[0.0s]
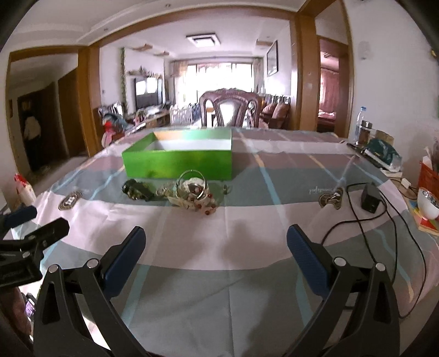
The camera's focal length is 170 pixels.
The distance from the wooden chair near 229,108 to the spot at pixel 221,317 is 120.4 cm.
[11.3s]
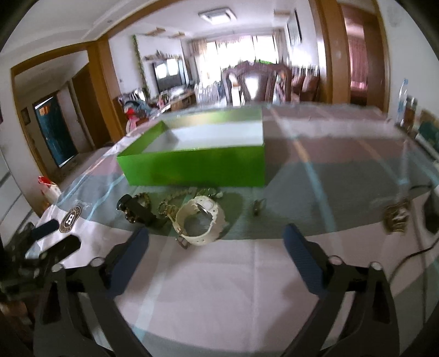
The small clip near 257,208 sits 23.0 cm from the camera.
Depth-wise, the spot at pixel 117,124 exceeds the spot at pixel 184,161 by 254.2 cm.
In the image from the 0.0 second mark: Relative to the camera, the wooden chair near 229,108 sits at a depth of 114.4 cm.
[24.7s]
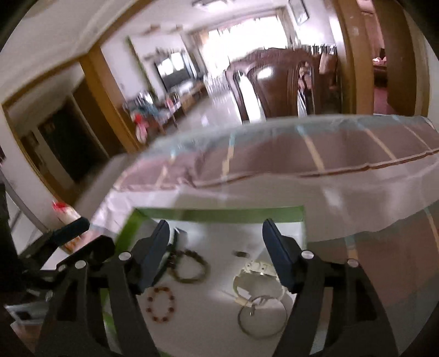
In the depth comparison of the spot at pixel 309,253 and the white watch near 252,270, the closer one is the spot at pixel 309,253.
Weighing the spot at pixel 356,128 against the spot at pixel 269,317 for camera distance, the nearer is the spot at pixel 269,317.
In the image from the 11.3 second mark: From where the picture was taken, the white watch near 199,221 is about 23.0 cm away.
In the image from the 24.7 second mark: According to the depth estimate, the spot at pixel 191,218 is 24.7 cm from the camera.
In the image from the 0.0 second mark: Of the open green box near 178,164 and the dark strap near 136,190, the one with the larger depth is the open green box.
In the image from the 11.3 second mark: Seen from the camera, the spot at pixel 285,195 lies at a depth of 23.8 cm.
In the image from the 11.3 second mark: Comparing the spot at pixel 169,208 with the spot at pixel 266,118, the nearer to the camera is the spot at pixel 169,208.
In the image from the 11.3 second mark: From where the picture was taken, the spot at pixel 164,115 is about 81.5 cm away.
